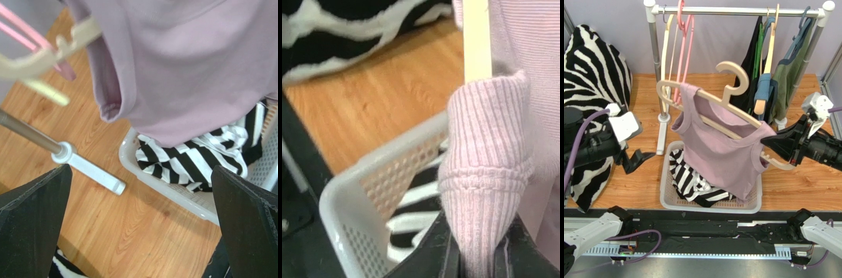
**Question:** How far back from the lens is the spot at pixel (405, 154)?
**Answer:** Close to 0.584 m.

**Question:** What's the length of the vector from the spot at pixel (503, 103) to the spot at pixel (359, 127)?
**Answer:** The distance is about 0.638 m.

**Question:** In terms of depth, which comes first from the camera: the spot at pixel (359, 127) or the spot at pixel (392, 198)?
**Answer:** The spot at pixel (392, 198).

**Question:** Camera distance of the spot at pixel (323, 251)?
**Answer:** I'd say 0.646 m.

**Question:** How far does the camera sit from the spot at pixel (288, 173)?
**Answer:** Somewhere near 0.720 m.

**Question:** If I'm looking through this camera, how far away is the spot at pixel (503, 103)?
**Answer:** I'd estimate 0.118 m.

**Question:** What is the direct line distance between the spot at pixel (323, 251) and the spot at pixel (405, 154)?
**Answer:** Roughly 0.171 m in a straight line.

